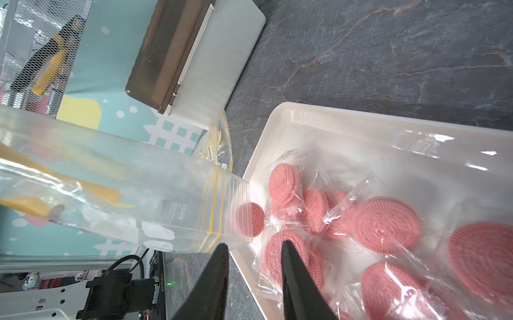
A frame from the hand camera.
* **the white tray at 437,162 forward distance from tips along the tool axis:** 6.1 centimeters.
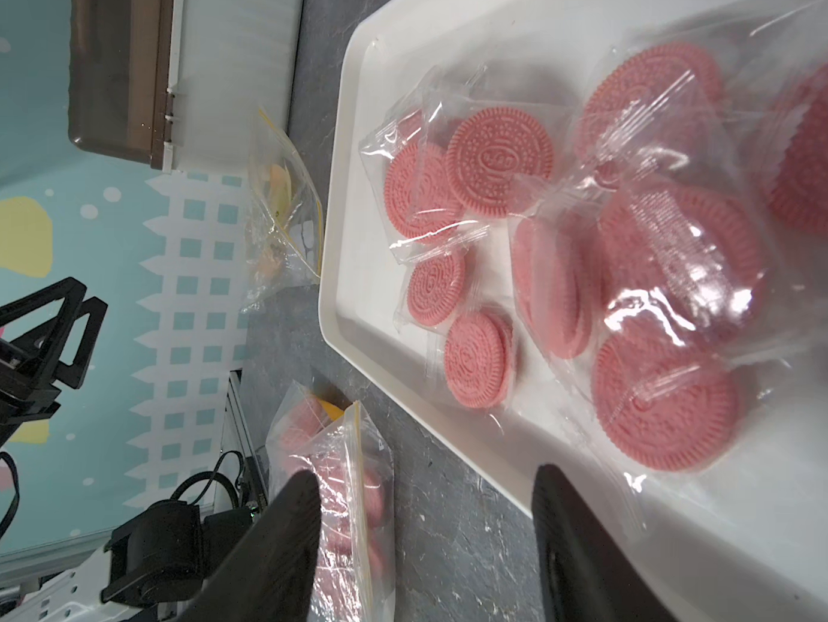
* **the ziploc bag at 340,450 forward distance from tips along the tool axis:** 11.7 centimeters.
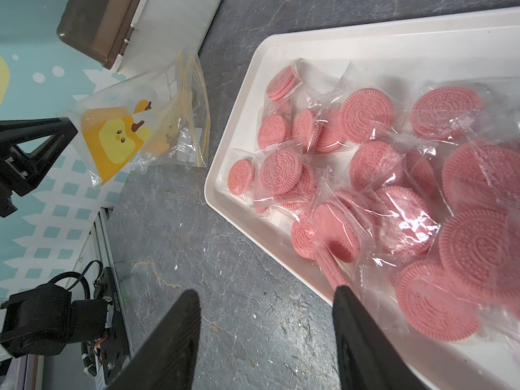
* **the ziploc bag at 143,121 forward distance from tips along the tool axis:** 30.4 centimeters.
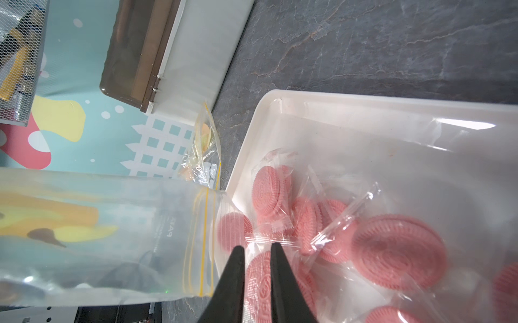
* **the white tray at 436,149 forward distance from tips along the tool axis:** 4.0 centimeters.
